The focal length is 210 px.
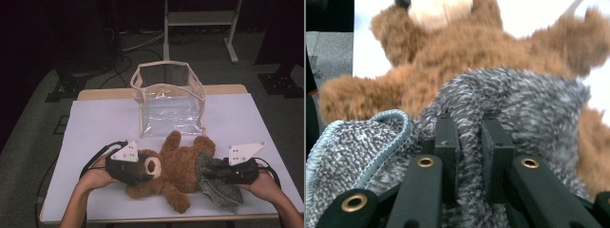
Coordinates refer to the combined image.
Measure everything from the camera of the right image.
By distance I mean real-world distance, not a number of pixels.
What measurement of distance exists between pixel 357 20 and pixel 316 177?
354 mm

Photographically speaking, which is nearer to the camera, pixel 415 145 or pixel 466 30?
pixel 415 145

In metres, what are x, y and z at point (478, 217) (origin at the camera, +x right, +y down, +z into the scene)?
(0.007, 0.037, 0.074)

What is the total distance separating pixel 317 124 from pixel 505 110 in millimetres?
334

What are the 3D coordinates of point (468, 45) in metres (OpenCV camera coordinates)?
(0.009, -0.056, 0.168)

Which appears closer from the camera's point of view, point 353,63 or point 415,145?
point 415,145

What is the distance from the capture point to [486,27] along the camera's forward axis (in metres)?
0.187

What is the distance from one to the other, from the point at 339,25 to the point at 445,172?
1.373m

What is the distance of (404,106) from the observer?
172mm

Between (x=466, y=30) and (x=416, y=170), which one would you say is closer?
(x=416, y=170)

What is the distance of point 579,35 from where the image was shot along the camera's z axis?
172 mm

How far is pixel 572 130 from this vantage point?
0.317 feet

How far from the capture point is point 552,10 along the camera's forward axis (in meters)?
0.405

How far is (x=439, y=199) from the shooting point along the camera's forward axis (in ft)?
0.174

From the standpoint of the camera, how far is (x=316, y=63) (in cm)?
127.5

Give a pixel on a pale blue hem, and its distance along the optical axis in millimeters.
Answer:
[396, 146], 86 millimeters

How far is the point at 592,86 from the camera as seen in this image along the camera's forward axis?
27.8 cm

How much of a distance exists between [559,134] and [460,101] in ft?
0.154
